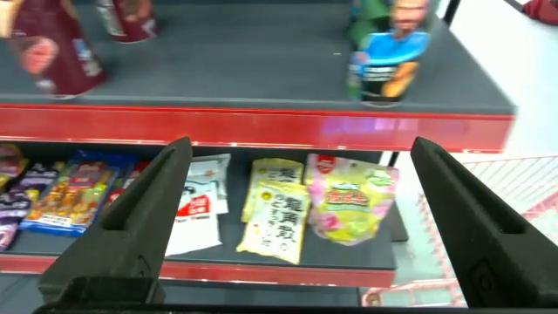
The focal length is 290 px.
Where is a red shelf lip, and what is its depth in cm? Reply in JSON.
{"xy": [218, 126], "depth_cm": 29.9}
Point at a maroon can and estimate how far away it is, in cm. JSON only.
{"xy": [126, 14], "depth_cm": 36.4}
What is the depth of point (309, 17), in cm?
44.9
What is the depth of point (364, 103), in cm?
28.2
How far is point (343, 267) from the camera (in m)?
0.590
